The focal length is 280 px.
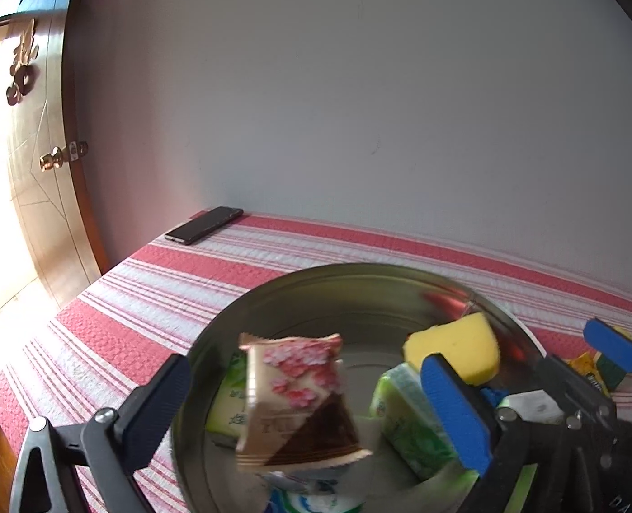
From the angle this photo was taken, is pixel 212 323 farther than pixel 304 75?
No

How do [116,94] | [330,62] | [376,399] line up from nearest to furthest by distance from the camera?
1. [376,399]
2. [330,62]
3. [116,94]

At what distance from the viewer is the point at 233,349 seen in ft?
0.65

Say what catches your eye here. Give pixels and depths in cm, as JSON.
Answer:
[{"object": "phone", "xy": [205, 225], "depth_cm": 48.5}, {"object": "snack packet", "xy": [295, 398], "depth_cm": 10.1}, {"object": "basin", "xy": [313, 285], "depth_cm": 24.9}, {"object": "tissue packs", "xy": [408, 416], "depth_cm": 13.7}, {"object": "counter", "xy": [142, 330], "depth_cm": 25.4}, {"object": "sponge", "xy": [454, 348], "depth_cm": 17.1}]

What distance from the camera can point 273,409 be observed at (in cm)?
9.6

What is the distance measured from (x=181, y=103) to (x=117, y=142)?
10.73 inches

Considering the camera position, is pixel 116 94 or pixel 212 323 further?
pixel 116 94

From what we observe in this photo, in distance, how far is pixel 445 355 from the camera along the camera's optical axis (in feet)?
0.56

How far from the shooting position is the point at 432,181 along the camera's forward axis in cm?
43.6

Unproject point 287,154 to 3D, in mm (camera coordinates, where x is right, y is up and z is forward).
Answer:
(-52, 191, 491)

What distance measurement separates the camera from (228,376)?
0.582 ft

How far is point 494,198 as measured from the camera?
1.346 ft

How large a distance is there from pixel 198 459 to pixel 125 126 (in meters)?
0.77

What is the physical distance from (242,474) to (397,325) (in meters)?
0.19

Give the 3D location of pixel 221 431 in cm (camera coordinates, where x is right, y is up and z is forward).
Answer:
(-5.8, -10.8, 13.9)

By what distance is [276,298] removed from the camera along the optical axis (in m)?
0.23

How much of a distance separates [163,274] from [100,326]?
0.404 feet

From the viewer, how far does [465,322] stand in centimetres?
18.4
